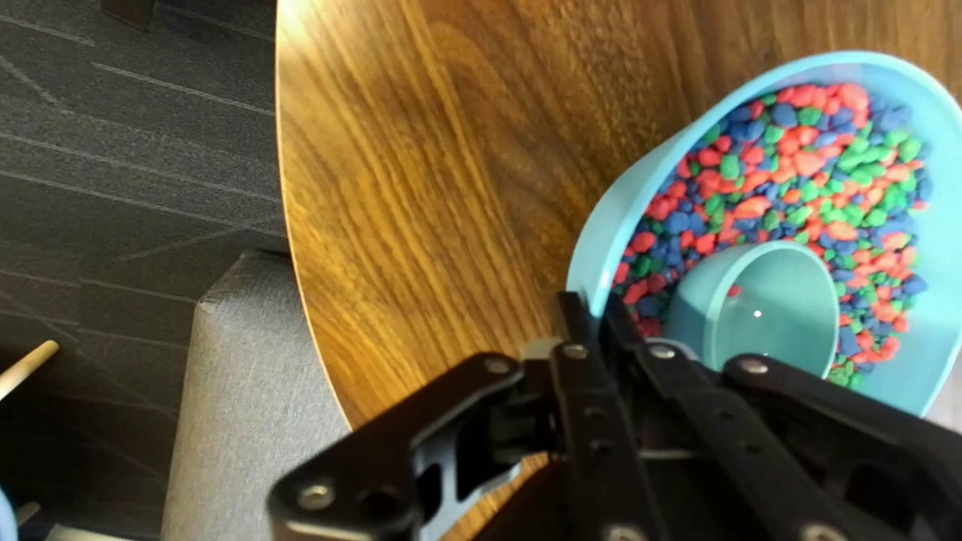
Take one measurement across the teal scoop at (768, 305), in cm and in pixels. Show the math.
True size ≈ 5.7 cm
Edge pixels: (673, 299), (838, 311)
Apparent size = √((838 - 673)² + (311 - 299)²) = 165 px
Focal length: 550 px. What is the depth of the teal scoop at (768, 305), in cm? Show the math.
Depth = focal length × true size / apparent size = 550 × 5.7 / 165 = 19.0 cm
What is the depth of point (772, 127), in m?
0.179
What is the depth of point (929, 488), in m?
0.091
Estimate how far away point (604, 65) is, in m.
0.215
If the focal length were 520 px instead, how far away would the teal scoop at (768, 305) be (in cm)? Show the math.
Depth = focal length × true size / apparent size = 520 × 5.7 / 165 = 18.0 cm
